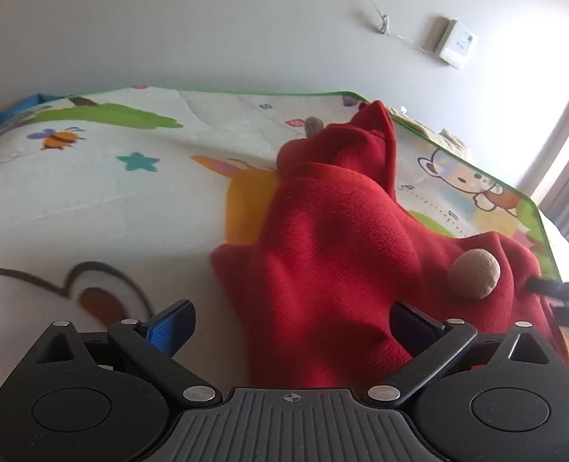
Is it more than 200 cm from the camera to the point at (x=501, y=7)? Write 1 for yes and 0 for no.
0
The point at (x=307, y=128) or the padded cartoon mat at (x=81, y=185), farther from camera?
the point at (x=307, y=128)
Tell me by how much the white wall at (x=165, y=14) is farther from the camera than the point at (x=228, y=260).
39.6 cm
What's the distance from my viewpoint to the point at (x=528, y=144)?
121.4 cm
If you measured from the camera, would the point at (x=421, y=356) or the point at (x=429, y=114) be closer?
the point at (x=421, y=356)
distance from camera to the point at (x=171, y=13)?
61.5 cm
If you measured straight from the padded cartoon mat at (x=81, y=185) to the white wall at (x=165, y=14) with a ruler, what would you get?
64.3 cm
